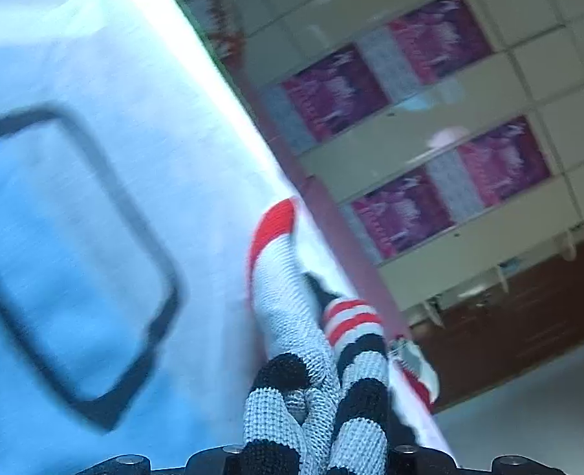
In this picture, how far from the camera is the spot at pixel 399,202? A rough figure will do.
2.68 metres or so.
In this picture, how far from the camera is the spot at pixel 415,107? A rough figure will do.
2.49 metres or so.
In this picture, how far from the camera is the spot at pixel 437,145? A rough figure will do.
2.55 metres or so.
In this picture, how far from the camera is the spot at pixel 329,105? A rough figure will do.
2.55 metres or so.
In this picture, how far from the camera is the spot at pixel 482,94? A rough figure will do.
2.41 metres or so.
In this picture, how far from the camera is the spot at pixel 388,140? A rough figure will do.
2.57 metres or so.
